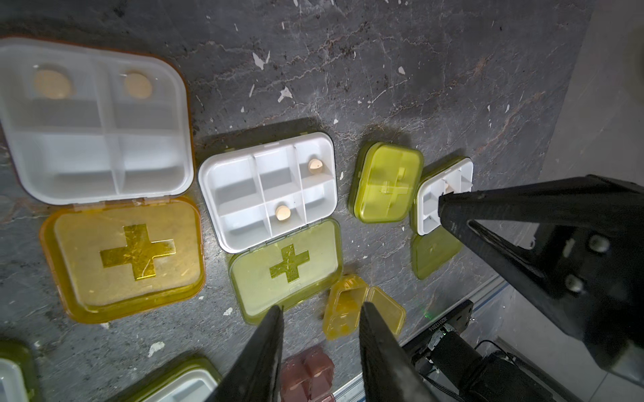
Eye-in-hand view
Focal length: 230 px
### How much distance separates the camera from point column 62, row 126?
9.8 centimeters

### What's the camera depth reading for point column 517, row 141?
34.4 centimeters

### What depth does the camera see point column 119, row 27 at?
10.7 centimeters

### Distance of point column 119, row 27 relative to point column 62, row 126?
5.0 centimeters

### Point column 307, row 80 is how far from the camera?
16.0 centimeters

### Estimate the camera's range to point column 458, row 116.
25.6 centimeters

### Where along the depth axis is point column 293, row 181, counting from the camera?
16.0 centimeters

